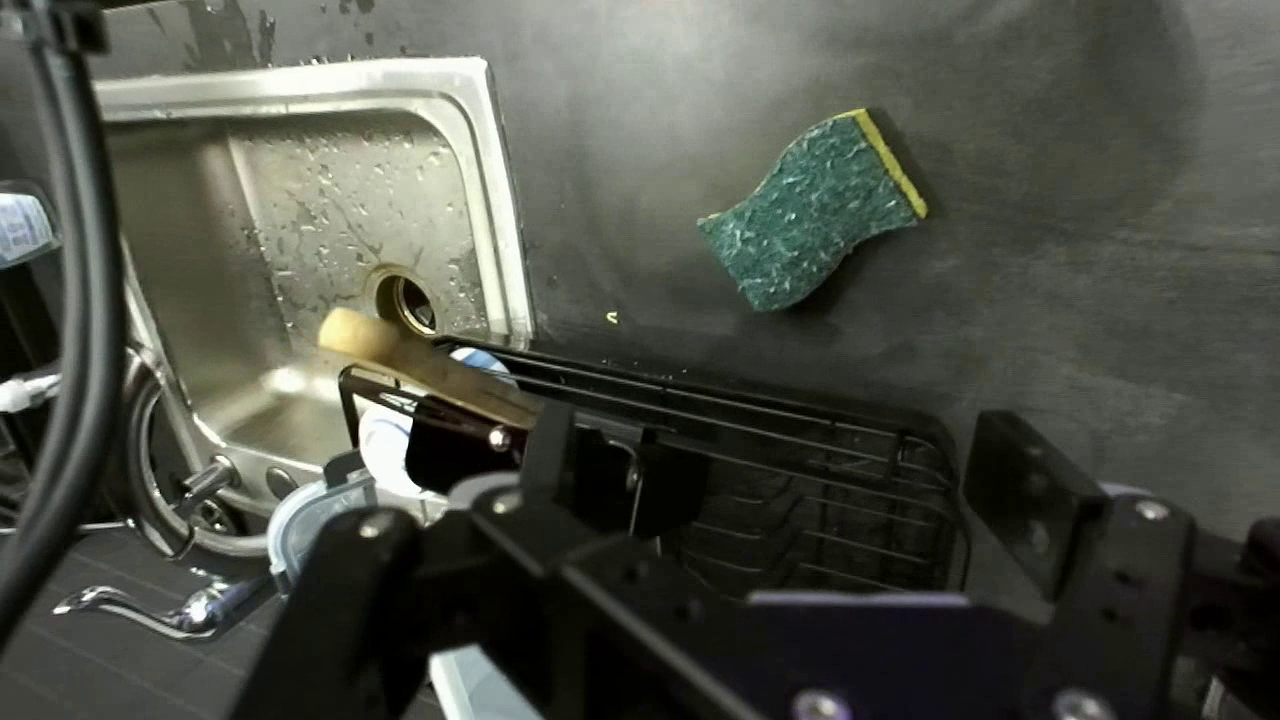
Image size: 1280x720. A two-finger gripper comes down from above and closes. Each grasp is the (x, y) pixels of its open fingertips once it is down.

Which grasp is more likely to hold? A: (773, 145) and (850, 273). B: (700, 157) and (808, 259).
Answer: A

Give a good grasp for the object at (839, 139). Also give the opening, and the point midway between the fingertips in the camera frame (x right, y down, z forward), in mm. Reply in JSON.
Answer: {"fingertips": [[764, 148], [857, 272]], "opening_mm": 90, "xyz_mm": [98, -86, 423]}

